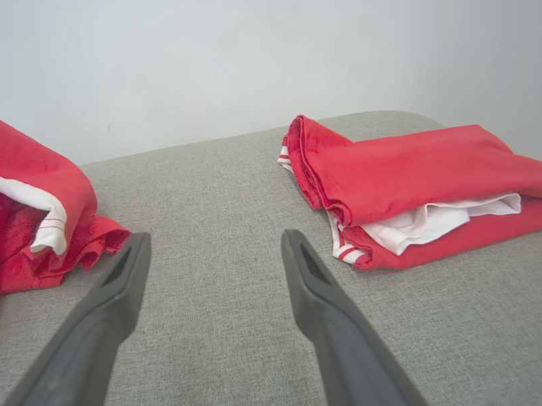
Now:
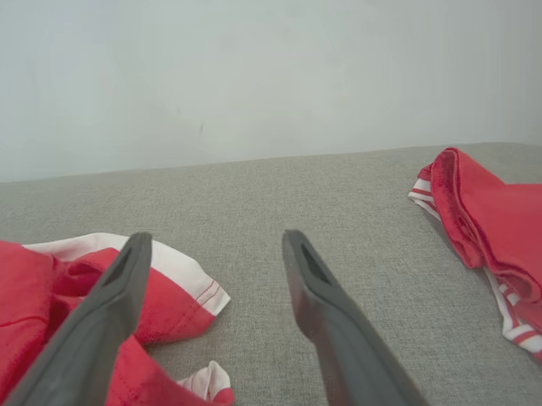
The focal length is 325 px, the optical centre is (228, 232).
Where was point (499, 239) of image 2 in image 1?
[331, 183]
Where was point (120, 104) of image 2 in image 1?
[21, 109]
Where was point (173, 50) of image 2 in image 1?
[66, 52]
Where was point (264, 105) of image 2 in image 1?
[165, 98]
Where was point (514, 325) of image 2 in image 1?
[340, 246]
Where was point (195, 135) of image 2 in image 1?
[104, 133]
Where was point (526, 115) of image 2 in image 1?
[394, 87]
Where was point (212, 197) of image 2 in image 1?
[109, 184]
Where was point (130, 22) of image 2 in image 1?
[19, 28]
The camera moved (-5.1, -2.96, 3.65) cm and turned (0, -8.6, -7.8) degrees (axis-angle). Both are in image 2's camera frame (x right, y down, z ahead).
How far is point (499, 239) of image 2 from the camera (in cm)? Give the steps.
In image 1: (331, 183)
Lens distortion: too large to triangulate
Depth by eye ~ 20.1 cm
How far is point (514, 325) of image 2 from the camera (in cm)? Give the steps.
In image 1: (340, 246)
Lens distortion: too large to triangulate
Depth by eye ~ 17.5 cm
